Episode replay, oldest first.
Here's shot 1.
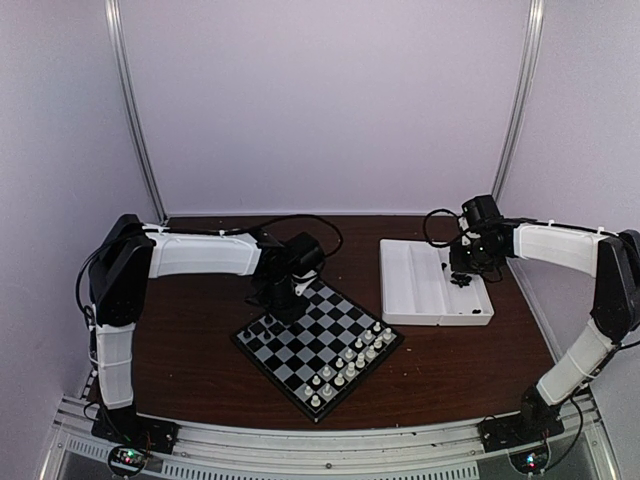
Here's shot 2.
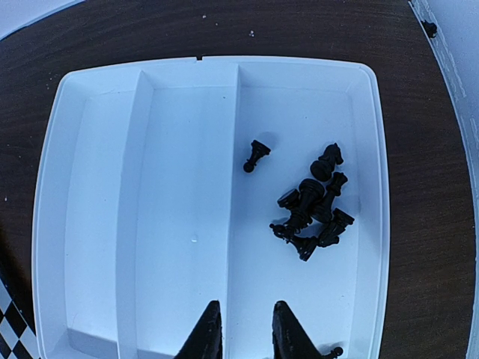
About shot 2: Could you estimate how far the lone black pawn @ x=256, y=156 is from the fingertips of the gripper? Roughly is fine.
120 millimeters.
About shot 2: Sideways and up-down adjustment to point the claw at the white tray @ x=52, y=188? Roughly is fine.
Left by 167 millimeters, up by 7 millimeters.
